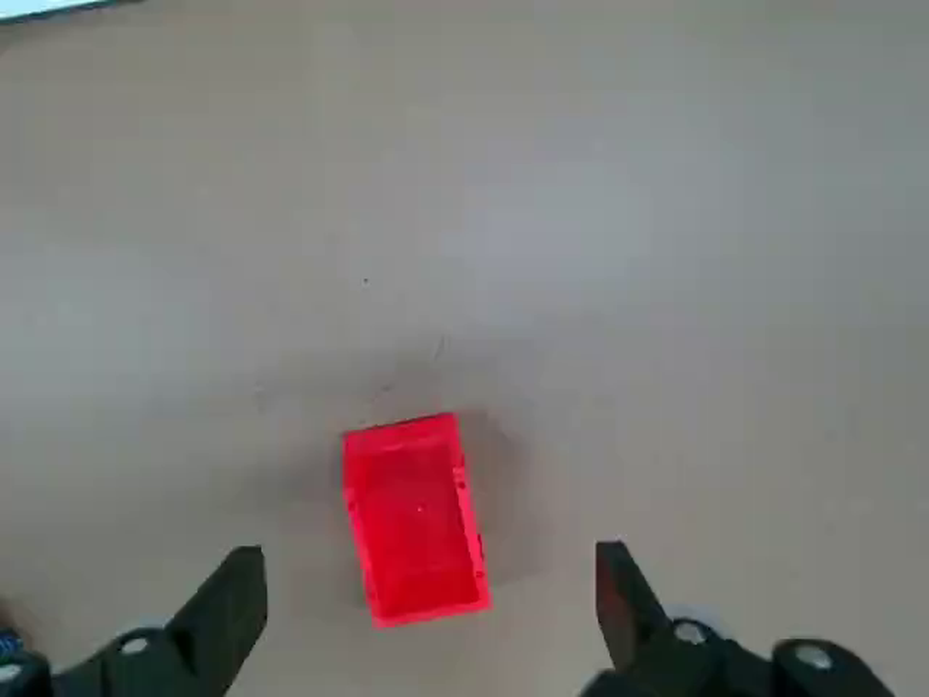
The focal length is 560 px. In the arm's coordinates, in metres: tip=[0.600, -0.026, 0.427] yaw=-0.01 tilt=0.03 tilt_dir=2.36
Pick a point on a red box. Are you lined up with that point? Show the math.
Red box: at (404, 475)
Spot straight below the gripper: (469, 367)
Gap right in the image ~ -0.069 m
Gap up in the image ~ -0.112 m
Image right, in the arm's axes = (cos(yaw), sin(yaw)) = (cos(-0.01), sin(-0.01)) = (1.000, -0.010)
Image up, in the arm's axes = (-sin(yaw), cos(yaw)) = (0.010, 1.000)
Move = gap right * image right + gap up * image up = -0.069 * (1.000, -0.010) + (-0.112) * (0.010, 1.000) = (-0.070, -0.111) m
Goal = tip + move = (0.600, -0.026) + (-0.070, -0.111) = (0.530, -0.137) m
Length of the move = sqrt((-0.070)**2 + (-0.111)**2) = 0.131 m
Lined up (within 0.02 m)? 0.131 >= 0.02, so no
